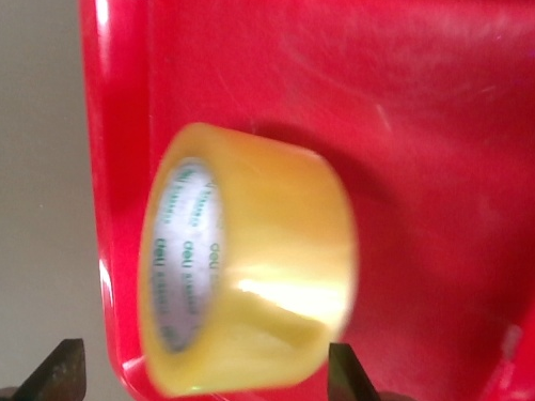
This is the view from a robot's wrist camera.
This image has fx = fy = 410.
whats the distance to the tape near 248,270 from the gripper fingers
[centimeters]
4
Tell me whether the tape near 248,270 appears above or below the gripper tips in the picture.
above
